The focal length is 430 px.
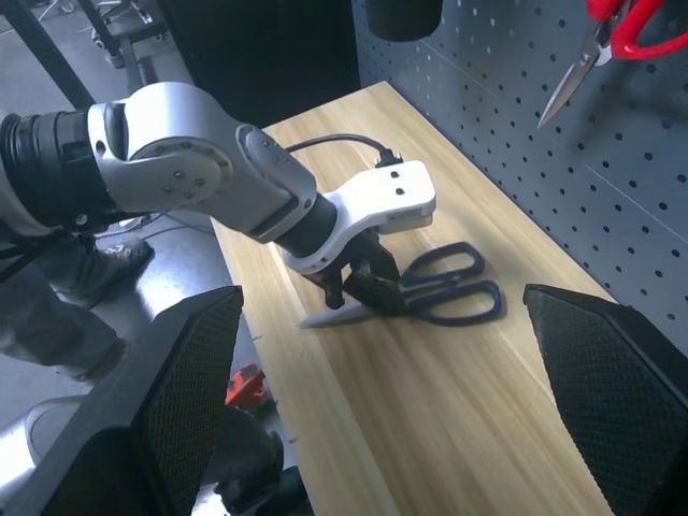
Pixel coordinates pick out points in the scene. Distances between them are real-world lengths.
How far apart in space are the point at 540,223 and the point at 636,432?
0.372 meters

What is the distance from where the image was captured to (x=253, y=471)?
1.761ft

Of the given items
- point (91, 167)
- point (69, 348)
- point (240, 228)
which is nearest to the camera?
point (91, 167)

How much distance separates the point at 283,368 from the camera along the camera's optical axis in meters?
0.360

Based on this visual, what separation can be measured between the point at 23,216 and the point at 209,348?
19.6cm

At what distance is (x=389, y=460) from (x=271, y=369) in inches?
4.79

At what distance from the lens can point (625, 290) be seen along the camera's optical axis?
333 mm

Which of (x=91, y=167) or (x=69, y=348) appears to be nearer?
(x=91, y=167)

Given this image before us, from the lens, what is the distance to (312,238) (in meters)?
0.289

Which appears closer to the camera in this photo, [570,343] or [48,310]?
[570,343]

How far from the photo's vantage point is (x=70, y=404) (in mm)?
354

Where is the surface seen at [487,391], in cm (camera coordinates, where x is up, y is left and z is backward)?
(-10.3, -11.4, -32.1)

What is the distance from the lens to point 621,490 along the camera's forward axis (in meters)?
0.071

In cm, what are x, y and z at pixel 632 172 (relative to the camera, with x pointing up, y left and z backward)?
(5.7, -20.0, -28.5)

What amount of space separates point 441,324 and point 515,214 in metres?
0.146

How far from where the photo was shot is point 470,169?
468 mm

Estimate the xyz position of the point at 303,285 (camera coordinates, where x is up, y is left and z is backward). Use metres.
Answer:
(-0.027, 0.033, -0.407)

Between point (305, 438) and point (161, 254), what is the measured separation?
1171mm

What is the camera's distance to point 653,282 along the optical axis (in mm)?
304

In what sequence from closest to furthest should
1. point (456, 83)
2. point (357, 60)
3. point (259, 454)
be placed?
point (456, 83), point (259, 454), point (357, 60)

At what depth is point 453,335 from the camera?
0.354 metres

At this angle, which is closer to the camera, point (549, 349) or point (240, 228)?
point (549, 349)

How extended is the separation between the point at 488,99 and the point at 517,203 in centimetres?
10.6
